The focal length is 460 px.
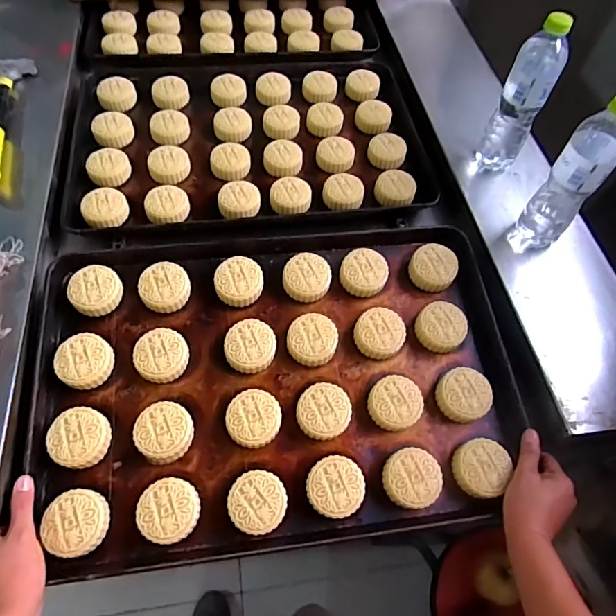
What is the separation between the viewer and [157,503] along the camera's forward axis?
0.510m

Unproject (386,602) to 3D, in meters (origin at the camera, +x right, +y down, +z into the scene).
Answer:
(0.208, 0.775, 1.228)

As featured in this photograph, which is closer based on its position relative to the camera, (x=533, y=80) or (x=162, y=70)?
(x=533, y=80)

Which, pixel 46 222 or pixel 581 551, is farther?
pixel 581 551

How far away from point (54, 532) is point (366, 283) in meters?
0.472

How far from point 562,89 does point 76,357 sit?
64.27 inches

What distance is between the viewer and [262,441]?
0.553m

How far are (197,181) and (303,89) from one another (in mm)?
296

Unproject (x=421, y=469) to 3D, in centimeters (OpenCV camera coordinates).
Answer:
(13.4, 19.0, 55.0)

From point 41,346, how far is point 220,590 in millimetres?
947

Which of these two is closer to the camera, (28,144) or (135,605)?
(28,144)

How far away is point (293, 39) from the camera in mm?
966

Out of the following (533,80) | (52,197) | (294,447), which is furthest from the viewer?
(52,197)

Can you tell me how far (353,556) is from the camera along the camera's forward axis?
128.0 cm

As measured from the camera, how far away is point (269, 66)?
2.991 ft

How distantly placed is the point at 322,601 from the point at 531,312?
2.923ft

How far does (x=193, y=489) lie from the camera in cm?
52.5

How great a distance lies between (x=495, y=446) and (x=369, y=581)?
0.898 meters

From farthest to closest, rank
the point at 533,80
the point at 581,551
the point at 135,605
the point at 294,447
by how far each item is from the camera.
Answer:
the point at 135,605
the point at 581,551
the point at 533,80
the point at 294,447

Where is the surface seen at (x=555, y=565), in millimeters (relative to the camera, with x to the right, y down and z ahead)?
(243, 253, 460)

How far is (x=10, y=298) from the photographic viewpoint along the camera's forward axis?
2.025 ft

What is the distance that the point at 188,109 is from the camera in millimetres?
873

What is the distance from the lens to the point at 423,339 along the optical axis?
2.078 ft
